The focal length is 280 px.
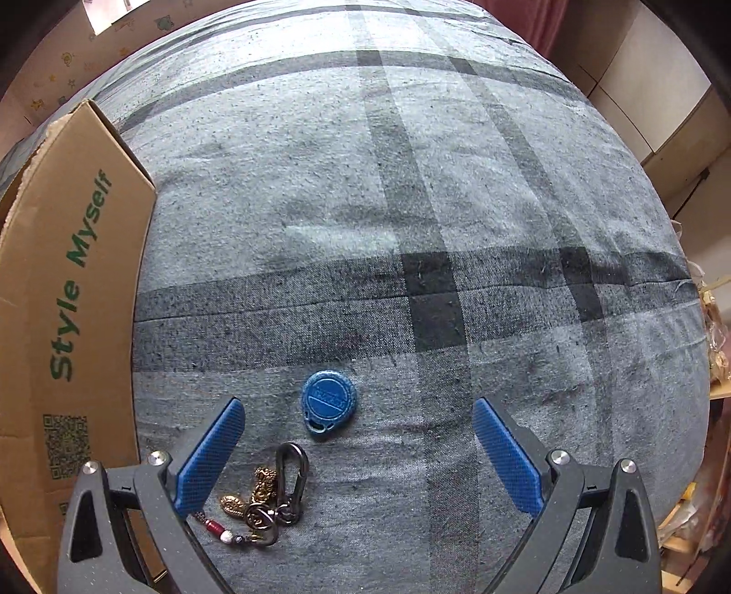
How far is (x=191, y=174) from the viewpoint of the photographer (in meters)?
0.175

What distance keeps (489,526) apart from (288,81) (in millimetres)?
404

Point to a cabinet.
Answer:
(663, 92)

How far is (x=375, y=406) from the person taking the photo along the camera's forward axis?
0.137 metres

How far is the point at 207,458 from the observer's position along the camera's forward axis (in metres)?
0.073

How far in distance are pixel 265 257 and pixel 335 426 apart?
103 millimetres

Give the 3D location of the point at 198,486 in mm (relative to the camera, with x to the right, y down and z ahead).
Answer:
(-49, 52, 64)

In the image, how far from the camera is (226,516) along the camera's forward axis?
12.0 cm

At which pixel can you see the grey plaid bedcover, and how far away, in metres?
[410,206], 0.165 metres

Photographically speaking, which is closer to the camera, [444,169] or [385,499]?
[385,499]

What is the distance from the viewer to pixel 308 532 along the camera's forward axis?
11.9cm

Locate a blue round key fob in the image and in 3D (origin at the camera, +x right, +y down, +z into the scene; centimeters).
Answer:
(329, 402), at (-1.5, 4.1, 13.4)

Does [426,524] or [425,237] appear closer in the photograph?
[426,524]

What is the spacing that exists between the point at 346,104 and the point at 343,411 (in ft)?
0.790

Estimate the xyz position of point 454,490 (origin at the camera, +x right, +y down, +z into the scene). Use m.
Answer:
(0.050, 0.091, 0.123)

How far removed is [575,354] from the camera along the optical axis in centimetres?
13.8

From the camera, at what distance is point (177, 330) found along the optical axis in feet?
0.474

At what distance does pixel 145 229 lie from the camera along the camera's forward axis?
15.9cm

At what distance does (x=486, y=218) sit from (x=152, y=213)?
247 millimetres

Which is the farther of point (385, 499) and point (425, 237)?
point (425, 237)
